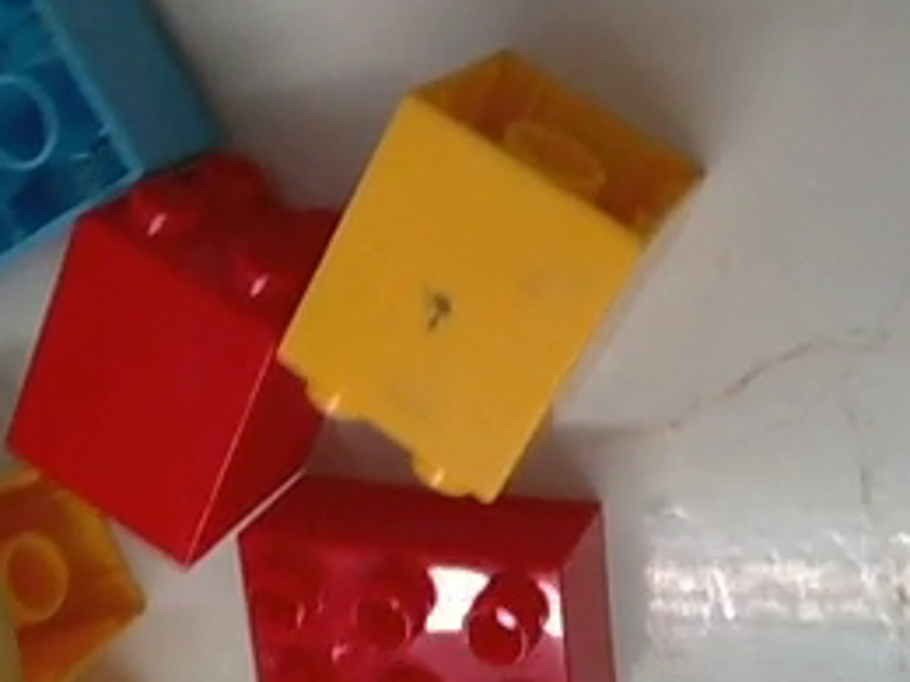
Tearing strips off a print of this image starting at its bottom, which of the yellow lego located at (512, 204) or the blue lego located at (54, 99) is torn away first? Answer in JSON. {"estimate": "the yellow lego"}
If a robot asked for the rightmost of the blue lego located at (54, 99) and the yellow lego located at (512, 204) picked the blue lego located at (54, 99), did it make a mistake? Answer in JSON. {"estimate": "yes"}
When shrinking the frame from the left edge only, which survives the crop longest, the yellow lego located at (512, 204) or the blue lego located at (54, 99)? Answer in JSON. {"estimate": "the yellow lego"}
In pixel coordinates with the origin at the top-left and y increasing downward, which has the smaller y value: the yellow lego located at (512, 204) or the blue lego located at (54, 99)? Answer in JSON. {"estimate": "the blue lego"}
